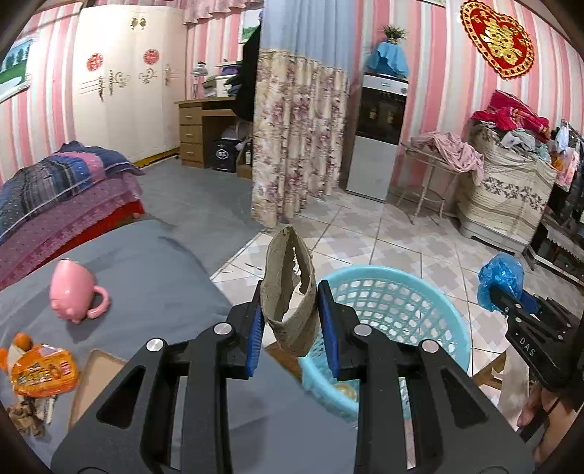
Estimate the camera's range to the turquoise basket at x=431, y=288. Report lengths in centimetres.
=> 31.3 centimetres
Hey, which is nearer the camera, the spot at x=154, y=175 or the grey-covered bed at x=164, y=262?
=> the grey-covered bed at x=164, y=262
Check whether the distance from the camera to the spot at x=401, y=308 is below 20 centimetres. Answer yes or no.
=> no
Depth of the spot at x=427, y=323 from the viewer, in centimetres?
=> 31.5 centimetres
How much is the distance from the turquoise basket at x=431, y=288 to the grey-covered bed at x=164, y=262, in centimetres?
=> 43.9 centimetres
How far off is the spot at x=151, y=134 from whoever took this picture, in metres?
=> 2.184 metres
